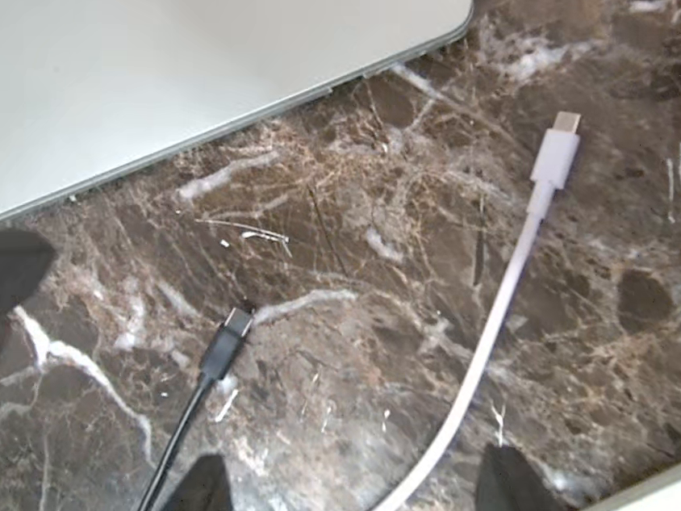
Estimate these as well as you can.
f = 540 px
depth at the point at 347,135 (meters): 0.19
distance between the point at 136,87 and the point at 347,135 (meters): 0.08
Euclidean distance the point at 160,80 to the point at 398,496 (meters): 0.16
